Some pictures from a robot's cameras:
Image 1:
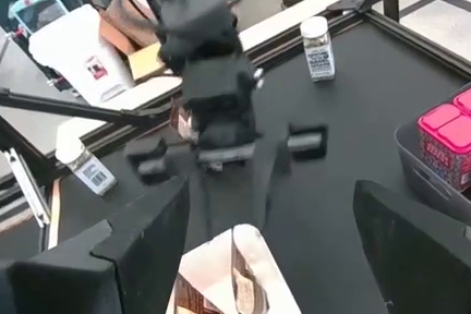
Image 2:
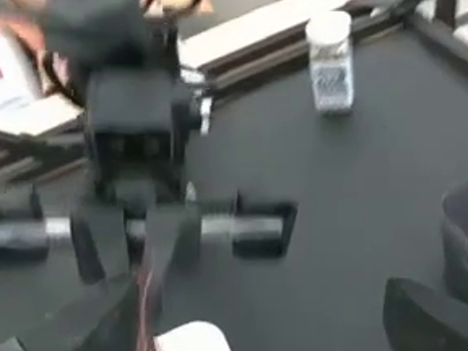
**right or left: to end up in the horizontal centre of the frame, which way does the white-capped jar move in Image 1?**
Left

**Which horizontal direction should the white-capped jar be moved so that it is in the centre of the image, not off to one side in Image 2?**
Left

